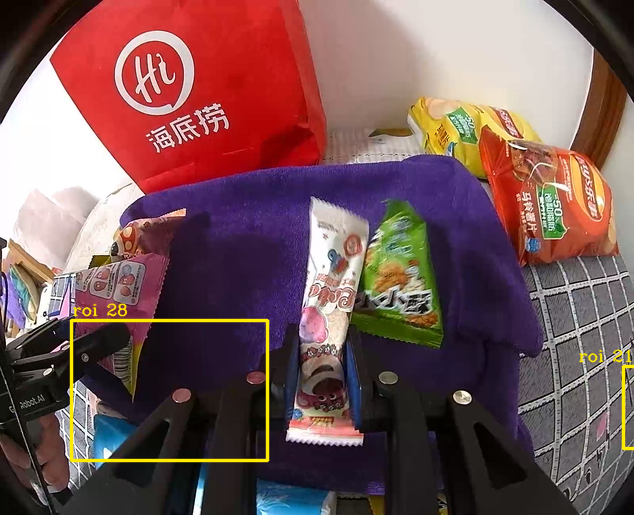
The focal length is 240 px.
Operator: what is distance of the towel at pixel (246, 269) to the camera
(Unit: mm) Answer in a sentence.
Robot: The towel at pixel (246, 269) appears at a camera distance of 182 mm.
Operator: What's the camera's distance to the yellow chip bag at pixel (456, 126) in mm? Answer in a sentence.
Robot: Along the camera's viewing axis, the yellow chip bag at pixel (456, 126) is 168 mm out.
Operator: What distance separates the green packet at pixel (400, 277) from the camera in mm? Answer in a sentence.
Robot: The distance from the camera to the green packet at pixel (400, 277) is 118 mm.
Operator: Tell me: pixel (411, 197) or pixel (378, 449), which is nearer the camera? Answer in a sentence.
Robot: From the camera's viewpoint, the closer of pixel (411, 197) and pixel (378, 449) is pixel (378, 449).
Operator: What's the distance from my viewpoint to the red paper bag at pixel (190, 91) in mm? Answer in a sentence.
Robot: The distance between the lens and the red paper bag at pixel (190, 91) is 131 mm.
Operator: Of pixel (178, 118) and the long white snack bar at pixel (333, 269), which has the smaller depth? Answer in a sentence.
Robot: Comparing how far pixel (178, 118) and the long white snack bar at pixel (333, 269) are from the camera, the nearer is the long white snack bar at pixel (333, 269).
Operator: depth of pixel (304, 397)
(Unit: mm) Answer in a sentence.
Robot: From the viewpoint of this photo, pixel (304, 397) is 96 mm away.
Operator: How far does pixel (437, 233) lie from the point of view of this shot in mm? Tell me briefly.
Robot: Along the camera's viewing axis, pixel (437, 233) is 165 mm out.
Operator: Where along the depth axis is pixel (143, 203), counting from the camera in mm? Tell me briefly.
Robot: The z-distance from the camera to pixel (143, 203) is 210 mm.
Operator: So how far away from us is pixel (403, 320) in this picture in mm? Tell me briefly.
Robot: The photo places pixel (403, 320) at a depth of 132 mm.
